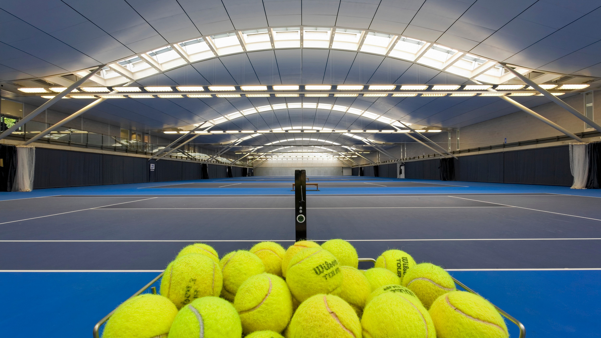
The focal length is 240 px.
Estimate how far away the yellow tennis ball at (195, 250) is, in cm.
35.3
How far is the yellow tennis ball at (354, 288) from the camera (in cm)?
26.8
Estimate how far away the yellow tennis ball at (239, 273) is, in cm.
29.5
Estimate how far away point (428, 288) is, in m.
0.28
